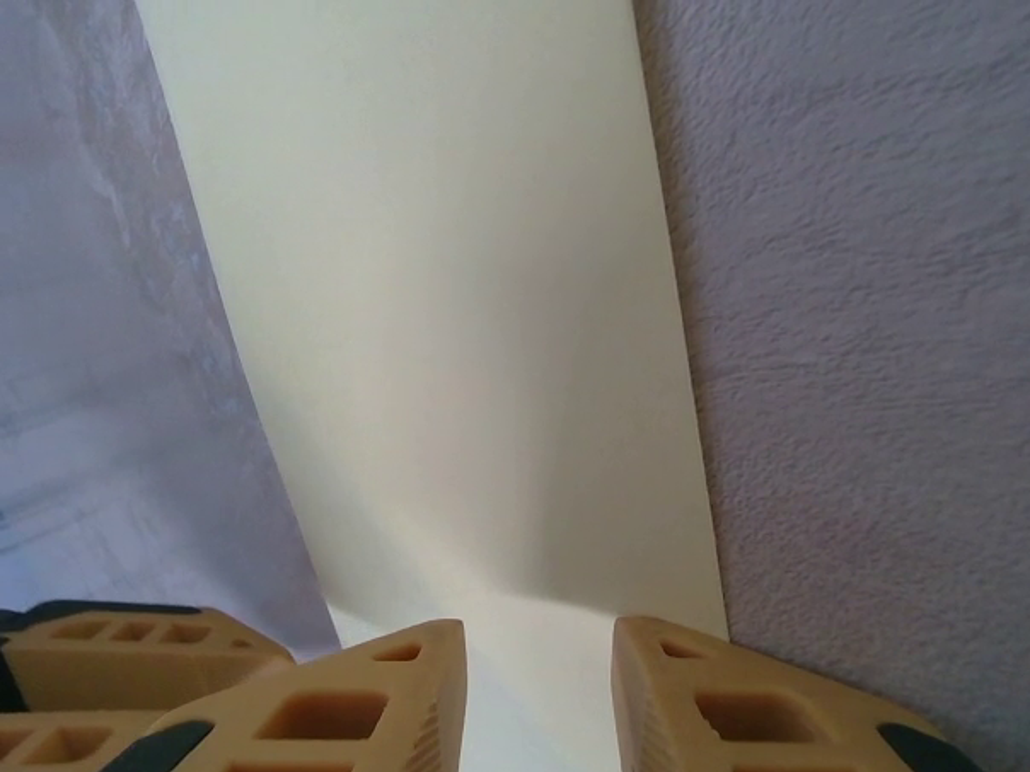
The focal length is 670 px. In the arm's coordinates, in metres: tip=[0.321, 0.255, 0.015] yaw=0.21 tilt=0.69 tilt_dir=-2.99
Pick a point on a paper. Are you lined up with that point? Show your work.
Paper: pixel (427, 179)
Going straight down, the gripper lands at: (574, 622)
Gap right in the image: about -0.023 m
Gap up in the image: about 0.061 m
Image right, in the arm's axes = (cos(yaw), sin(yaw)) = (cos(0.21), sin(0.21)) = (0.978, 0.208)
Image up, in the arm's axes = (-sin(yaw), cos(yaw)) = (-0.208, 0.978)
Move = gap right * image right + gap up * image up = -0.023 * (0.978, 0.208) + 0.061 * (-0.208, 0.978) = (-0.035, 0.055) m
Target = tip + move = (0.321, 0.255) + (-0.035, 0.055) = (0.286, 0.310) m
Length of the move = sqrt((-0.035)^2 + 0.055^2) = 0.065 m
Lined up (within 0.02 m)? 0.065 >= 0.02, so no
